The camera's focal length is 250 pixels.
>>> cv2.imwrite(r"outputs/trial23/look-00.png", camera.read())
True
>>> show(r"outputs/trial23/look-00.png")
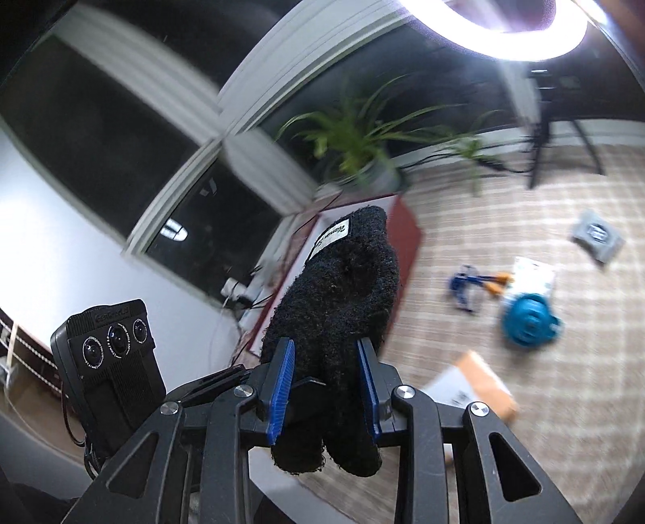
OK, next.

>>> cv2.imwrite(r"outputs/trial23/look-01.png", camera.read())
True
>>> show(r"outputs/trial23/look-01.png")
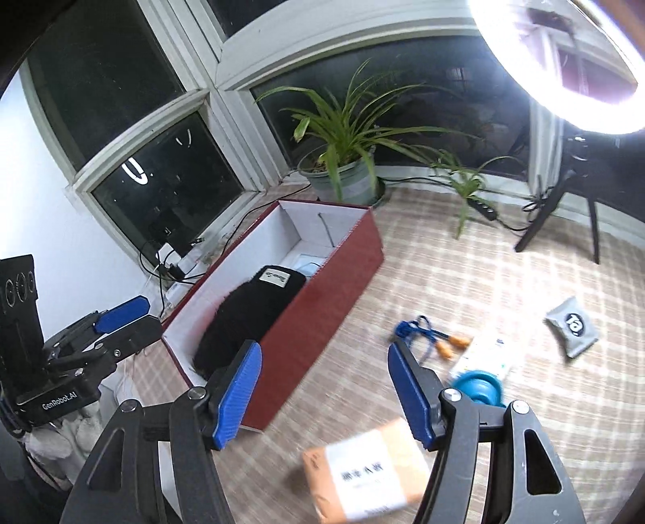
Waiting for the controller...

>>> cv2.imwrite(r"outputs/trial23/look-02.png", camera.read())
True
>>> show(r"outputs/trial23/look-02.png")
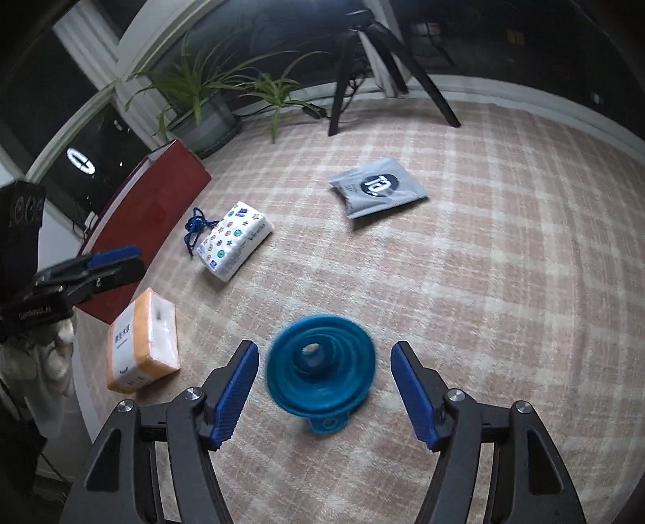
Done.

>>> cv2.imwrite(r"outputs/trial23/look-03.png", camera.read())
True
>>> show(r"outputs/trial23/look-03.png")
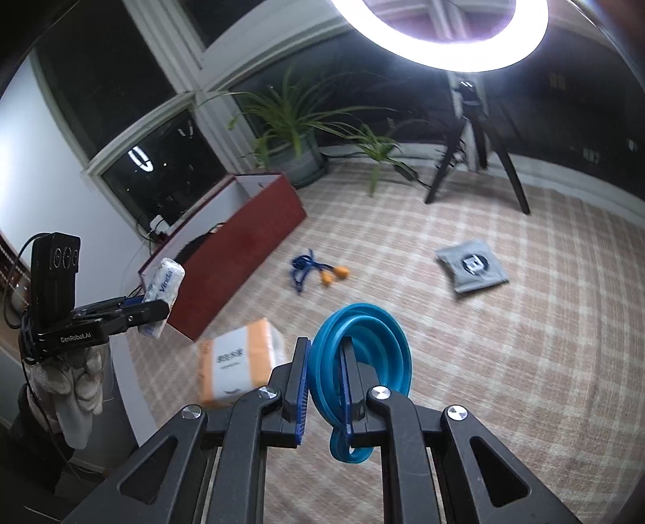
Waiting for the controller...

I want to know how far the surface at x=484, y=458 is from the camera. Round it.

roughly 5 cm

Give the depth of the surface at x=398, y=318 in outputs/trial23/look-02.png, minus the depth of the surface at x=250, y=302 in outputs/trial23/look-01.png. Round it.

-17 cm

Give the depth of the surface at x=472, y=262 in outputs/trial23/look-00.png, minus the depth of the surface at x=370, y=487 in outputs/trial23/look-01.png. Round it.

16 cm

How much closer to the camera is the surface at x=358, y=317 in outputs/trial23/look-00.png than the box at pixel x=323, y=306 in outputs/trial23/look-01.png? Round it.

17 cm

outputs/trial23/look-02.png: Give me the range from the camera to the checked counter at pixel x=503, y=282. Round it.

roughly 14 cm

